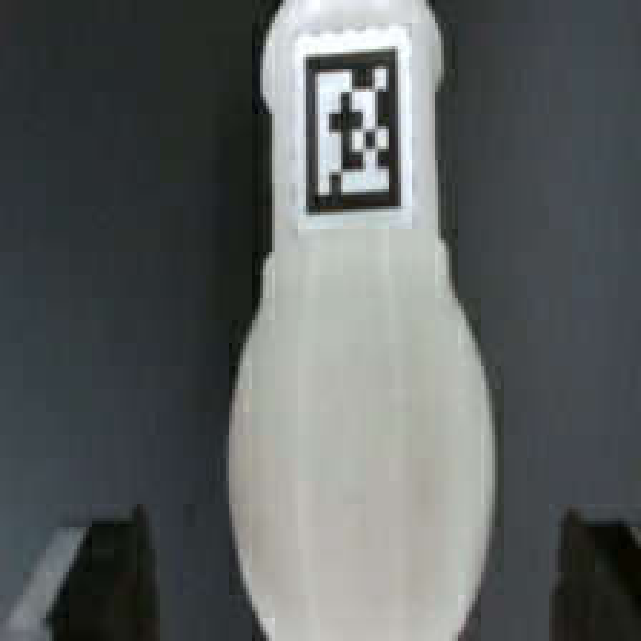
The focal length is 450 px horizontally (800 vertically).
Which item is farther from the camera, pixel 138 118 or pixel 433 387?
pixel 138 118

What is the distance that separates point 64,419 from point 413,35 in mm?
115

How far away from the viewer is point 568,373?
0.459 feet

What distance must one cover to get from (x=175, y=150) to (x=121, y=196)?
1.8 cm

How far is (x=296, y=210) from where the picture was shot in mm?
95

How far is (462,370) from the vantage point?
90mm

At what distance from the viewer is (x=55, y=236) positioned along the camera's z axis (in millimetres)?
135

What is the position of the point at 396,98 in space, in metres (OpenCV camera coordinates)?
(0.015, -0.026, 0.097)

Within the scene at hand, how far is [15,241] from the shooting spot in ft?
0.441

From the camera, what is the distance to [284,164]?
0.096m

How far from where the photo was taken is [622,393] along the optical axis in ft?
0.461

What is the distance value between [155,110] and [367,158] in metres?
0.075

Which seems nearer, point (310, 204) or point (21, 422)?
point (310, 204)

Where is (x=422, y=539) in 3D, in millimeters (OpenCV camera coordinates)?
(18, 24, 85)

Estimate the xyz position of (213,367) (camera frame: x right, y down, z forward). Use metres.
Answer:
(-0.034, 0.009, 0.136)

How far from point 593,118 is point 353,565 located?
0.115 meters

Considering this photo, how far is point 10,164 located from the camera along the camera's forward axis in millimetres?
135

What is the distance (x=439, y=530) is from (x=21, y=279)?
0.125 meters

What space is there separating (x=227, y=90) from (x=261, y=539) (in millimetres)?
82

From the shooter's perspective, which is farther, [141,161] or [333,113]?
[141,161]

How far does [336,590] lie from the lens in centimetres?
8.5
